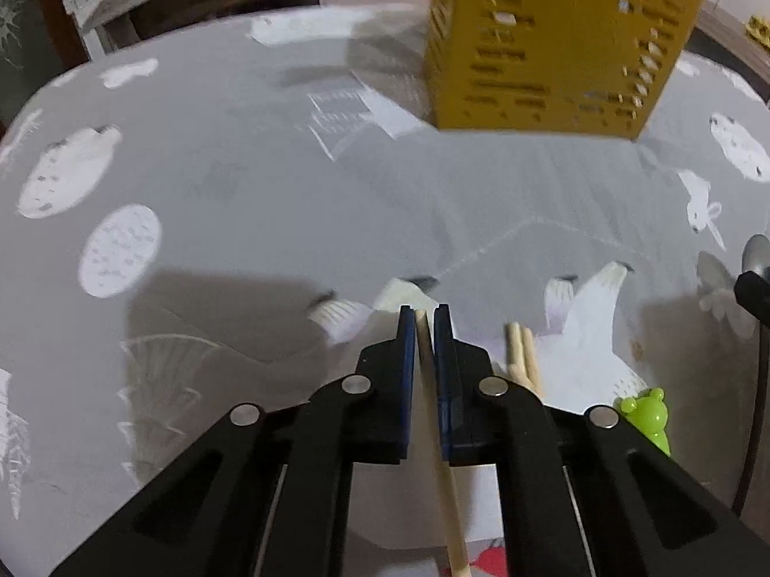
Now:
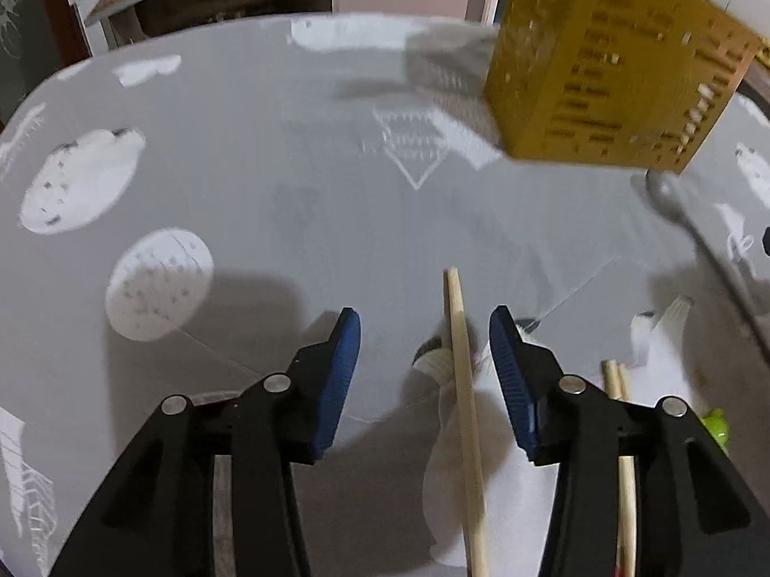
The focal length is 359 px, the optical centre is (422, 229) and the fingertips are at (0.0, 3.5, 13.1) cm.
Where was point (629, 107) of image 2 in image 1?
[552, 68]
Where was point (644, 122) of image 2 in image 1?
[575, 84]
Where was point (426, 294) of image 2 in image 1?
[326, 253]
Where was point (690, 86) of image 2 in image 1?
[624, 42]
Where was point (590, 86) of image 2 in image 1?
[502, 49]
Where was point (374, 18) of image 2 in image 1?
[328, 10]
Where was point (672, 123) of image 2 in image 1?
[609, 83]
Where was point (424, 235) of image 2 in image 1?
[332, 200]
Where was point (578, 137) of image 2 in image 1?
[502, 102]
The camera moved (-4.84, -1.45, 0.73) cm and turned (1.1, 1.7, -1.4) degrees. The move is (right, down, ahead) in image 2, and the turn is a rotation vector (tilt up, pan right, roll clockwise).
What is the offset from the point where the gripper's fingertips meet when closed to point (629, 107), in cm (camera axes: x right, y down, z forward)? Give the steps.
Match in image 1: (552, 68)
Lens distortion: too large to triangulate
Estimated depth ≈ 17.0 cm
Right of the camera ≈ 11.7 cm
Down from the camera ≈ -6.9 cm
Offset = (right, down, depth) - fingertips = (11.7, -6.9, 17.0) - (0.0, 3.5, 13.1) = (11.7, -10.4, 3.9) cm
If I closed now, would that point be between the fingertips? no
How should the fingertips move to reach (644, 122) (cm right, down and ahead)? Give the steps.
Match in image 1: (575, 84)
Lens distortion: too large to triangulate
Estimated depth ≈ 18.0 cm
Right of the camera ≈ 13.4 cm
Down from the camera ≈ -6.5 cm
Offset = (right, down, depth) - fingertips = (13.4, -6.5, 18.0) - (0.0, 3.5, 13.1) = (13.4, -10.0, 4.9) cm
If I closed now, would that point be between the fingertips? no
